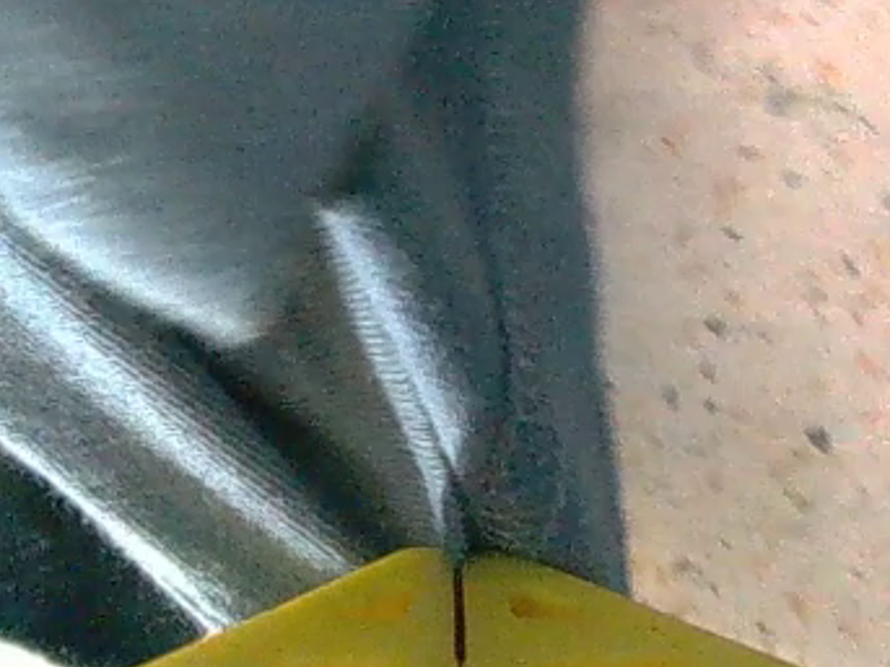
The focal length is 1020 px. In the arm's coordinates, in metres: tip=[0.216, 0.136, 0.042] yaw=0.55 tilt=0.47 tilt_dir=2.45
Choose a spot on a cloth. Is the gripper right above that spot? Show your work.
Cloth: pixel (133, 37)
Spot straight below the gripper: (503, 502)
Error right in the image ≈ -0.032 m
Error up in the image ≈ 0.053 m
Image right, in the arm's axes = (cos(yaw), sin(yaw)) = (cos(0.55), sin(0.55)) = (0.853, 0.523)
Image up, in the arm's axes = (-sin(yaw), cos(yaw)) = (-0.523, 0.853)
Move = error right × image right + error up × image up = -0.032 × (0.853, 0.523) + 0.053 × (-0.523, 0.853) = (-0.055, 0.028) m
Goal = tip + move = (0.216, 0.136) + (-0.055, 0.028) = (0.161, 0.164) m
Length of the move = √((-0.055)² + 0.028²) = 0.062 m
Lined up (within 0.02 m)? 0.062 ≥ 0.02, so no
